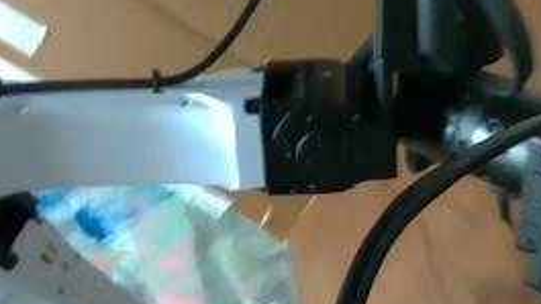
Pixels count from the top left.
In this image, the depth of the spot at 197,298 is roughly 1174 mm.
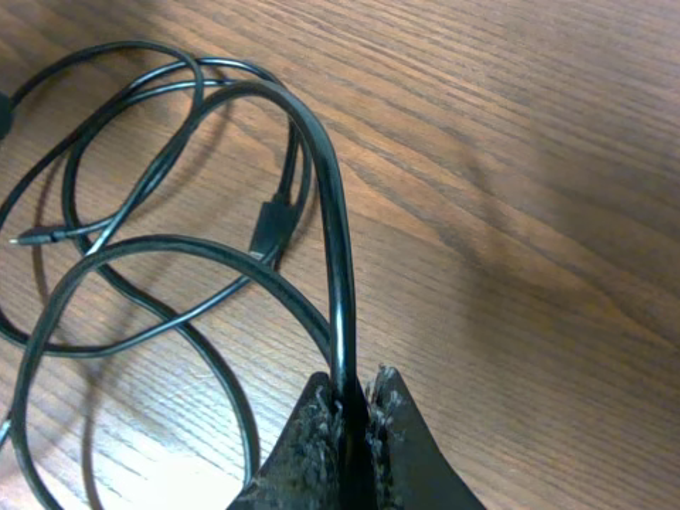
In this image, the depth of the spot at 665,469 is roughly 190 mm.
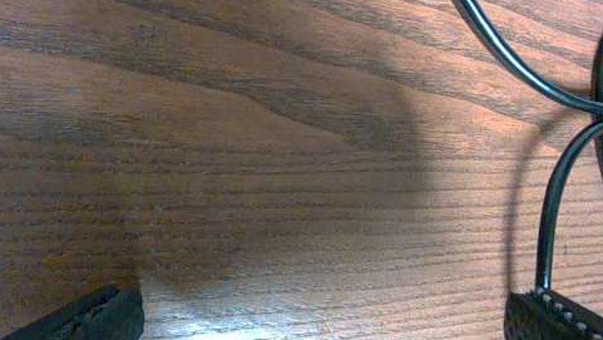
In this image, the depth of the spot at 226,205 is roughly 109 mm.
